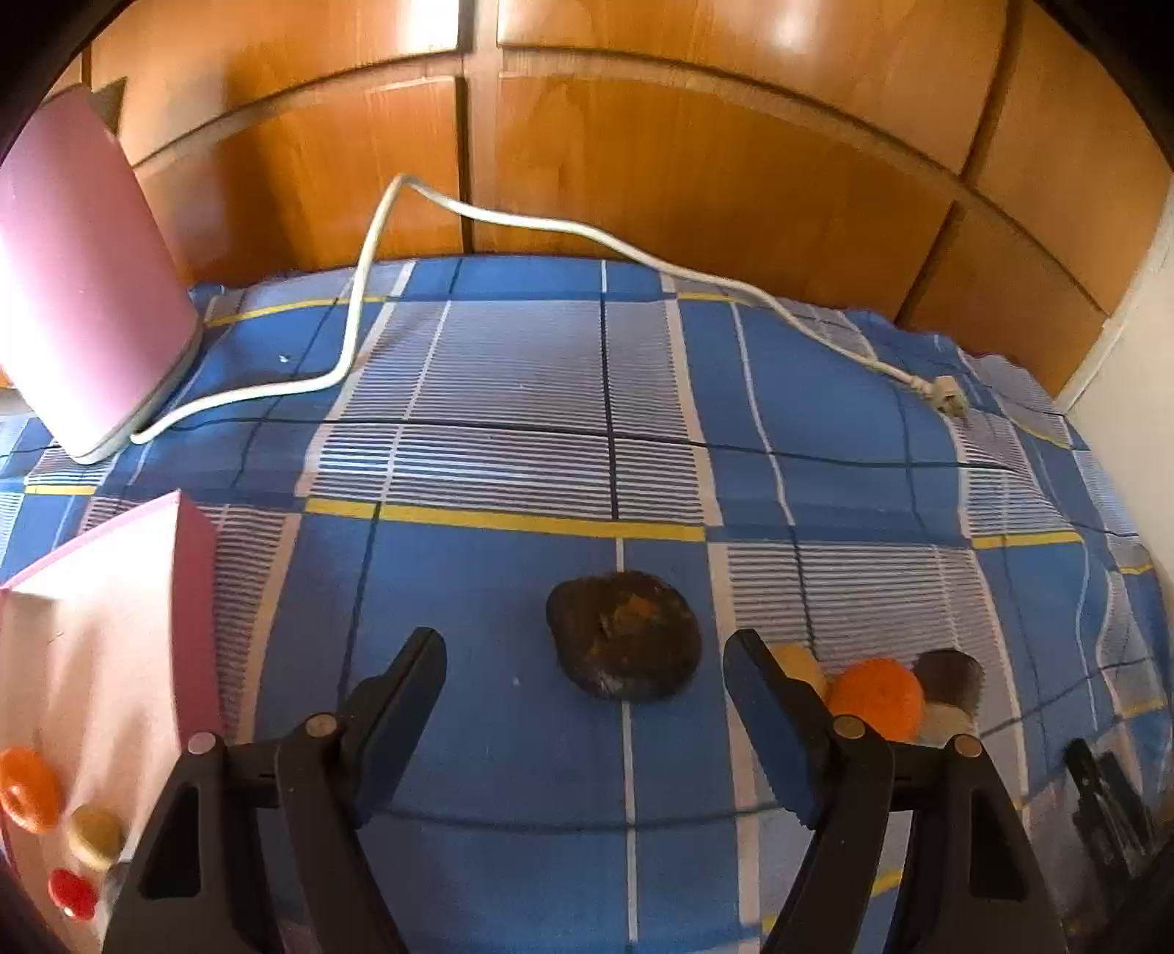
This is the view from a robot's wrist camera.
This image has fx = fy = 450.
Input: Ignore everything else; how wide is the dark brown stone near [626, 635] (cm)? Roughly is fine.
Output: I'd estimate 4 centimetres.
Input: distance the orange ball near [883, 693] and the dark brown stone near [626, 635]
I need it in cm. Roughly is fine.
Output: Straight line: 9 centimetres.
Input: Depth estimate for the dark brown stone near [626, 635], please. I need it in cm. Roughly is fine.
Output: I'd say 13 centimetres.
